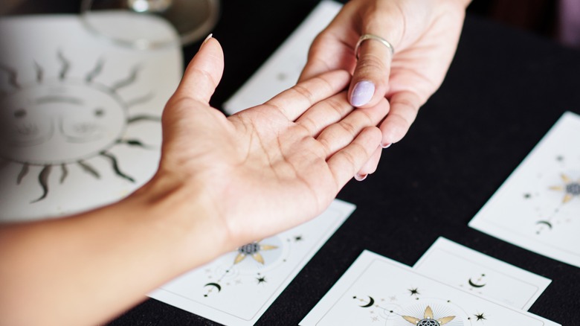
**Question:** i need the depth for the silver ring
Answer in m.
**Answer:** About 0.617m.

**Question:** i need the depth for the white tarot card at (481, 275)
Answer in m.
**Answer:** About 0.553m.

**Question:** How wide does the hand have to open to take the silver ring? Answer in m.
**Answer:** 0.021m, roughly.

